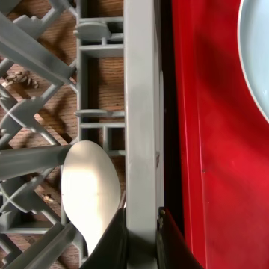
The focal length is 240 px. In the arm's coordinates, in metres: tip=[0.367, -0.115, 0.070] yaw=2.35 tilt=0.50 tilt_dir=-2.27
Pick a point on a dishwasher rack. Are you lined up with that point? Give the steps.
Dishwasher rack: at (141, 112)
Going straight down, the gripper lands at: (143, 220)
Gap right in the image: about 0.000 m
Gap up in the image: about 0.039 m
Image right, in the arm's axes = (cos(yaw), sin(yaw)) = (cos(2.35), sin(2.35)) = (-0.703, 0.711)
Image up, in the arm's axes = (-sin(yaw), cos(yaw)) = (-0.711, -0.703)
Move = gap right * image right + gap up * image up = 0.000 * (-0.703, 0.711) + 0.039 * (-0.711, -0.703) = (-0.028, -0.027) m
New position = tip + move = (0.367, -0.115) + (-0.028, -0.027) = (0.339, -0.142) m
Length of the move = sqrt((-0.028)^2 + (-0.027)^2) = 0.039 m
Lined up (within 0.02 m)? 0.039 >= 0.02, so no
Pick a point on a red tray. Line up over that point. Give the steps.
Red tray: at (220, 186)
Going straight down, the gripper lands at: (143, 220)
Gap right in the image: about 0.049 m
Gap up in the image: about 0.001 m
Image right, in the arm's axes = (cos(yaw), sin(yaw)) = (cos(2.35), sin(2.35)) = (-0.703, 0.711)
Image up, in the arm's axes = (-sin(yaw), cos(yaw)) = (-0.711, -0.703)
Move = gap right * image right + gap up * image up = 0.049 * (-0.703, 0.711) + 0.001 * (-0.711, -0.703) = (-0.035, 0.034) m
New position = tip + move = (0.367, -0.115) + (-0.035, 0.034) = (0.332, -0.081) m
Length of the move = sqrt((-0.035)^2 + 0.034^2) = 0.049 m
Lined up before moving (within 0.02 m)? 0.049 >= 0.02, so no
